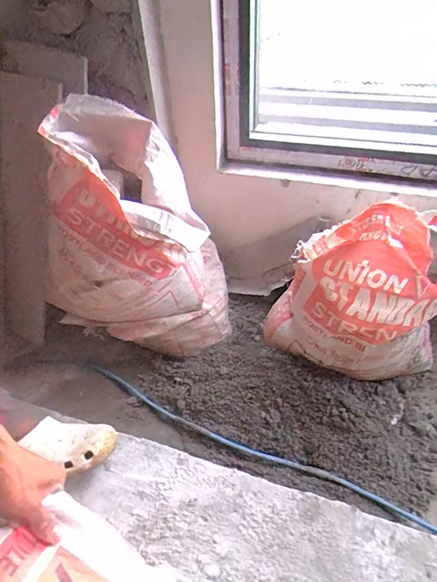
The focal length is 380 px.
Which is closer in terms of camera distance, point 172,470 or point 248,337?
point 172,470

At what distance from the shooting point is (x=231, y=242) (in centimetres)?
100.6

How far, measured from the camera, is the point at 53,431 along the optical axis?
63.8cm

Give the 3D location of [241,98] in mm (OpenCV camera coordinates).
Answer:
(49, -415, 814)

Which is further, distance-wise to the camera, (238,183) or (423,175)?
(238,183)

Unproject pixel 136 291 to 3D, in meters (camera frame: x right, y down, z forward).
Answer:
(-0.148, 0.001, 0.685)

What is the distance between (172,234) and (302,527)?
1.700 feet

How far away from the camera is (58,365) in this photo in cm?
85.0

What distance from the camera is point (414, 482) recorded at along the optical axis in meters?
0.645

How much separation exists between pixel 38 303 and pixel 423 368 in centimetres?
88.1

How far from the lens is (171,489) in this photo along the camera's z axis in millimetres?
633

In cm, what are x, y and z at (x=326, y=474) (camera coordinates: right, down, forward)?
(18.5, 31.7, 65.1)

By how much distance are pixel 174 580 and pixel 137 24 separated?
0.833 meters

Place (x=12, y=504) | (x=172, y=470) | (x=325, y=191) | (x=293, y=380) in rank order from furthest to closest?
(x=325, y=191) > (x=293, y=380) > (x=172, y=470) > (x=12, y=504)

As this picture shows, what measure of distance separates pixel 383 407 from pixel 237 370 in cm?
29.1

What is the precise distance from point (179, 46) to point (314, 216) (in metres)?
0.455

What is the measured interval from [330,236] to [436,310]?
23.2 centimetres

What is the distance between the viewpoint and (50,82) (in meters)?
0.729

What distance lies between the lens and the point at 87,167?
61.4 centimetres

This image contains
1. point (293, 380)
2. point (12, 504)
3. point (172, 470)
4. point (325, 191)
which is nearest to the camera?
point (12, 504)

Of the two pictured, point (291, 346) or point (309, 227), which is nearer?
point (291, 346)

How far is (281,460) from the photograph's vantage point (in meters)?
0.675

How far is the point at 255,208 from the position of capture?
35.22 inches
